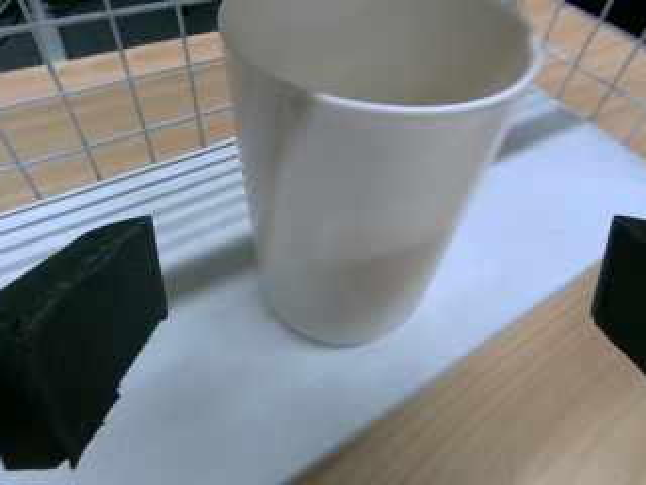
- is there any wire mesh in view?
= Yes, there's a wire grid along the back.
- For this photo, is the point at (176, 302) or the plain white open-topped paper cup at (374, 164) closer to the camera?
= plain white open-topped paper cup at (374, 164)
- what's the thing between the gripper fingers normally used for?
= holding drinks
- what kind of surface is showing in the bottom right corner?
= It's a light wood-grain surface.
